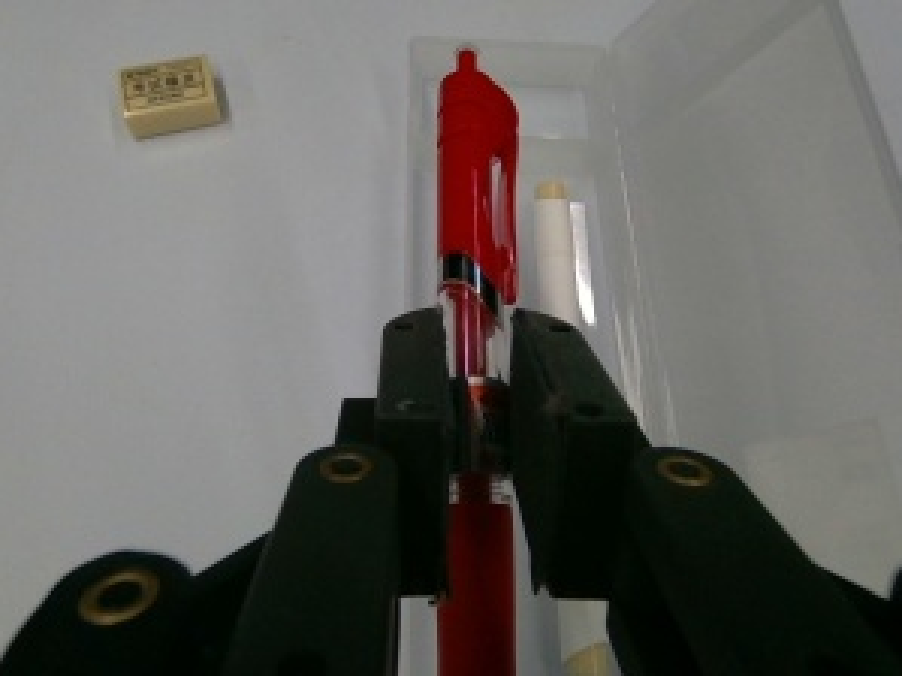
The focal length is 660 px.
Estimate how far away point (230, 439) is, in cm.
19.4
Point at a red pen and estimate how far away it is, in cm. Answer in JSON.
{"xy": [478, 110], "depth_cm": 10.7}
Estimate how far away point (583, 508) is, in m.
0.070
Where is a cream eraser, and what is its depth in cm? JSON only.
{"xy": [167, 89], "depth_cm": 22.8}
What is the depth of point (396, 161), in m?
0.236
